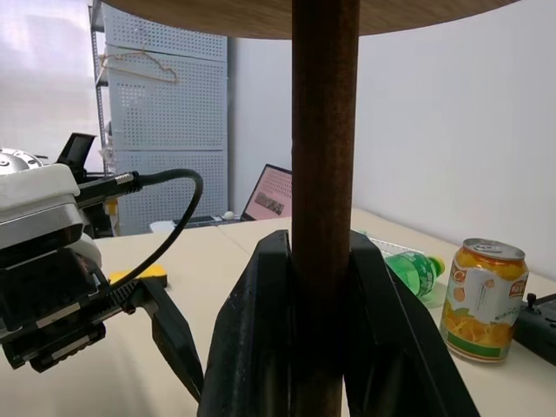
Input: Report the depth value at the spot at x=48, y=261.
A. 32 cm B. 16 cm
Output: B
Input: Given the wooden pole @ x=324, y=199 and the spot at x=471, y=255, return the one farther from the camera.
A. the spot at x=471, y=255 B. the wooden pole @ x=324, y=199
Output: A
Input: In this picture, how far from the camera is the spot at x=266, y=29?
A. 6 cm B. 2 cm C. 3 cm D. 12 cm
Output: D
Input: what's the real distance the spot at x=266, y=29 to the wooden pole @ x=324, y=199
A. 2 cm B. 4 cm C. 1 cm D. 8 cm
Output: D
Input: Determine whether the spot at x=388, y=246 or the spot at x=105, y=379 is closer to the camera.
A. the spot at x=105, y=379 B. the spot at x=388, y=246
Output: A
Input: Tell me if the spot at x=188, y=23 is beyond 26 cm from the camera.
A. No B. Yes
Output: A
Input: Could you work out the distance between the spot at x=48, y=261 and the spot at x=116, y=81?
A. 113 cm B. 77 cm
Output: A
